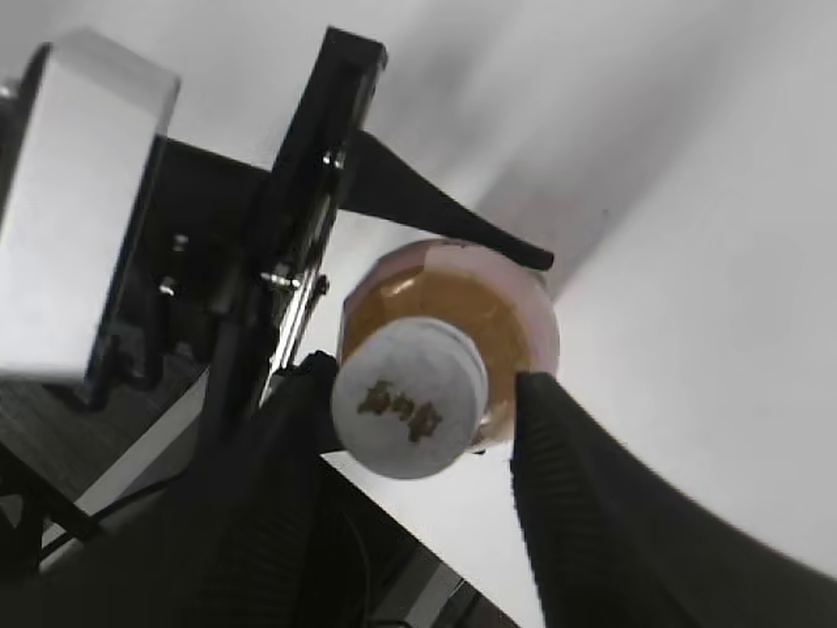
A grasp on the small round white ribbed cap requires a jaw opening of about three centimetres.
